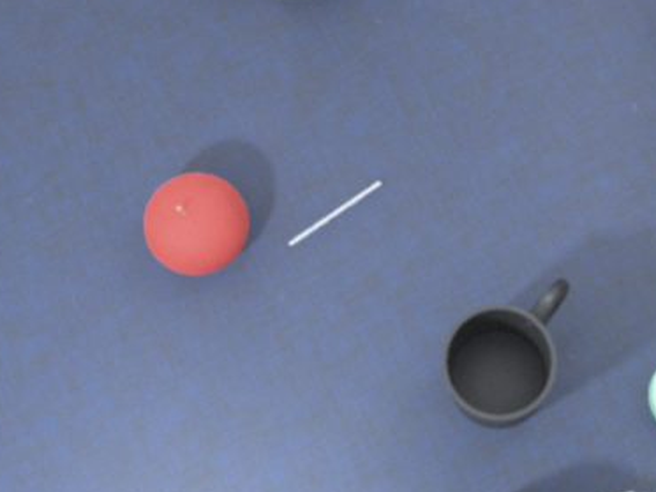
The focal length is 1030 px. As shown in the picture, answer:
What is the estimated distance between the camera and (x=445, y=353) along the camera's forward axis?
59.9 cm

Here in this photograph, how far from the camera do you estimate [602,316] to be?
2.249 ft

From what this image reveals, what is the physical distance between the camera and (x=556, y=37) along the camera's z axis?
0.735 m

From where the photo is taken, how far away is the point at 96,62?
2.577 feet

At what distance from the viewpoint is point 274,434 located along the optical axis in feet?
2.307

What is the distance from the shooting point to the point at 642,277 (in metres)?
0.687

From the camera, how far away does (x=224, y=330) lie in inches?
28.52
